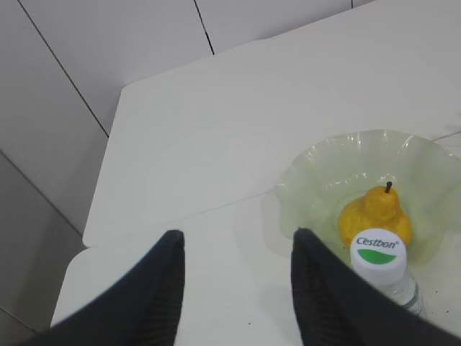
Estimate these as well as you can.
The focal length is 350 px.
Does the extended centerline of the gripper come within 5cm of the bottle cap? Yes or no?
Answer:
no
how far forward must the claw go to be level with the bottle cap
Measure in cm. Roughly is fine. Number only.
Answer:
8
